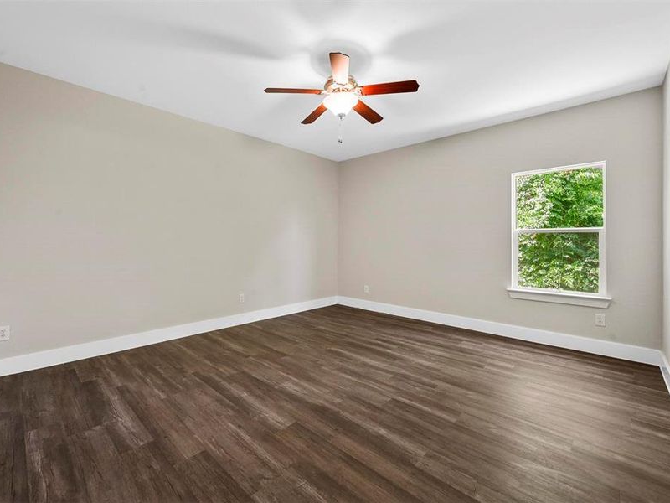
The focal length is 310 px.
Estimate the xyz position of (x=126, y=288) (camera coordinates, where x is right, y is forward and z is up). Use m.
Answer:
(-2.28, 3.38, -0.41)

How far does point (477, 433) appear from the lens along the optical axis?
1934 mm

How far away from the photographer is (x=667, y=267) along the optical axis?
9.27ft

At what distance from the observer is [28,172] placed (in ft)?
9.08

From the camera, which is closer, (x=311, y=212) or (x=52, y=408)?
(x=52, y=408)

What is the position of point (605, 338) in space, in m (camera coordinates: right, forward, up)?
(2.77, 3.31, -0.89)

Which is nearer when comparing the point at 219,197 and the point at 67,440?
the point at 67,440

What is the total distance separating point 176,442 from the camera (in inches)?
71.3

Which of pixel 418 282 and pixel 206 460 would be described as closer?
pixel 206 460

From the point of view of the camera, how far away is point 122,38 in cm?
232

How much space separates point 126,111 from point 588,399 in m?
4.99

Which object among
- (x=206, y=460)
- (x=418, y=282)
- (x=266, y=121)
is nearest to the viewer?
(x=206, y=460)

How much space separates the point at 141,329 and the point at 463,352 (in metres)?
3.54

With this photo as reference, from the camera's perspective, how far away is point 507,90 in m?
3.15

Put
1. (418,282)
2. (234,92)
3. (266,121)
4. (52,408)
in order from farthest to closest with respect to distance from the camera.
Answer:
(418,282) → (266,121) → (234,92) → (52,408)

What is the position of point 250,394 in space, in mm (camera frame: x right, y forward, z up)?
(-649, 2393, -1096)

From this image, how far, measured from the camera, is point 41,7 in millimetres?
2009

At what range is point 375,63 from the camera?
2.65 m

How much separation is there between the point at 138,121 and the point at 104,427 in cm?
305

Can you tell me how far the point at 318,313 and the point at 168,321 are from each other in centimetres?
223

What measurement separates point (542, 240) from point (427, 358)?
6.57 ft

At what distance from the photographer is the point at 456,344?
363 centimetres

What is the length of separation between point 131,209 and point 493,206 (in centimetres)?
432
